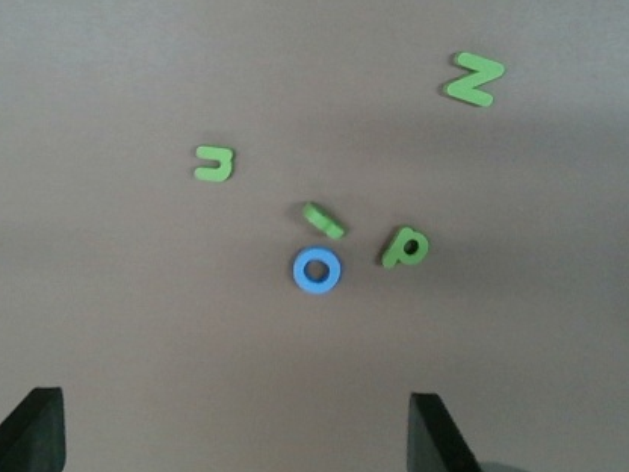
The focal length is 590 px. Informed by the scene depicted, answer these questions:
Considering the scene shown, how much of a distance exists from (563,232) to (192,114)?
27.4 centimetres

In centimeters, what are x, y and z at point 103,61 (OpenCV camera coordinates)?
(-14.1, -11.6, 37.5)

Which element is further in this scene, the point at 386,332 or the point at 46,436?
the point at 386,332

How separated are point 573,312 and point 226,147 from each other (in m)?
0.28

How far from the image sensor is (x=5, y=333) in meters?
0.42

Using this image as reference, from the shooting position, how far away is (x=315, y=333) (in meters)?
0.44

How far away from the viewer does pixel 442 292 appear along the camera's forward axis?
436 mm

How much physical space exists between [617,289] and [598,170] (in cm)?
9.2

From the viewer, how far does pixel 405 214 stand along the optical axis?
1.372ft

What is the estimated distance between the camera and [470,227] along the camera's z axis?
42.4cm

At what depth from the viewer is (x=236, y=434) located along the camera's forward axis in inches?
18.01

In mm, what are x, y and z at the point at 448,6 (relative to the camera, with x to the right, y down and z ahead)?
(88, -150, 381)

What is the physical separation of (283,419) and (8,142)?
285 millimetres

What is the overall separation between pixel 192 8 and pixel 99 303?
219 mm

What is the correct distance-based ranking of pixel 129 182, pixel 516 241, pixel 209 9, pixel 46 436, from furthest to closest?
1. pixel 516 241
2. pixel 129 182
3. pixel 209 9
4. pixel 46 436

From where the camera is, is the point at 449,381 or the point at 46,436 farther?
the point at 449,381

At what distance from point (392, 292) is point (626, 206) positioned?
0.576 feet

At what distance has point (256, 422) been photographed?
456 millimetres

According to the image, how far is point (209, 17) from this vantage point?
1.222 feet

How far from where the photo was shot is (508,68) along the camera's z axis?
395mm

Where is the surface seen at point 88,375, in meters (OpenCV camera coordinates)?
(-0.170, 0.105, 0.436)

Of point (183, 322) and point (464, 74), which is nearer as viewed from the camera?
point (464, 74)

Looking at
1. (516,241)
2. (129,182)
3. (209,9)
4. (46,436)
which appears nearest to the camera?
(46,436)
